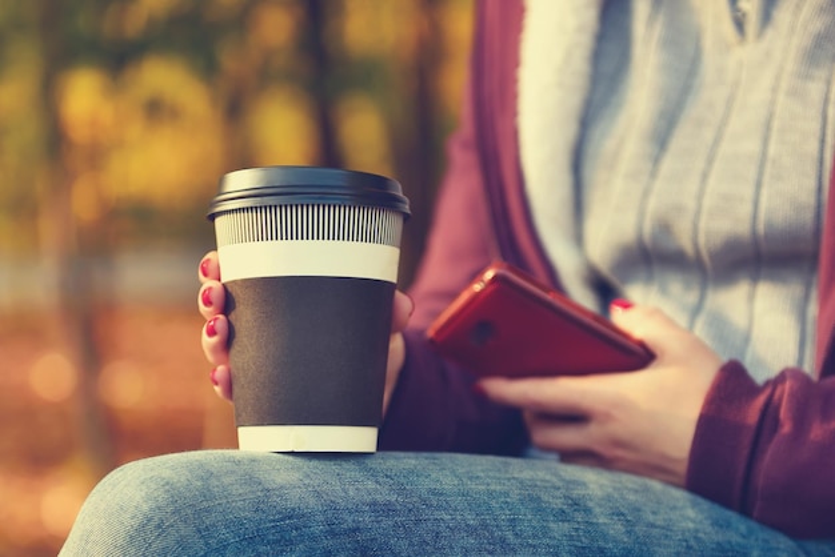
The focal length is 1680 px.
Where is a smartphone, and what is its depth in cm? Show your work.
Pixel: (528, 331)
Opposite edges: (440, 315), (651, 352)
Size in the image = √((651 - 440)² + (352 - 315)²) = 214 px
True size ≈ 11.1 cm
Distance = focal length · true size / size in the image = 1680 · 11.1 / 214 = 87.1 cm
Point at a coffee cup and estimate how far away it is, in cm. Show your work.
Pixel: (307, 303)
Opposite edges: (307, 167), (310, 449)
Size in the image = √((310 - 307)² + (449 - 167)²) = 282 px
True size ≈ 12.5 cm
Distance = focal length · true size / size in the image = 1680 · 12.5 / 282 = 74.5 cm
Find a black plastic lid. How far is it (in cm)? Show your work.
Pixel: (307, 188)
Opposite edges: (219, 188), (400, 191)
Size in the image = √((400 - 219)² + (191 - 188)²) = 181 px
True size ≈ 7.9 cm
Distance = focal length · true size / size in the image = 1680 · 7.9 / 181 = 73.3 cm
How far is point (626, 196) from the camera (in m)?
0.971
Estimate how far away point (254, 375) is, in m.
0.750
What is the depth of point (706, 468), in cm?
81.4
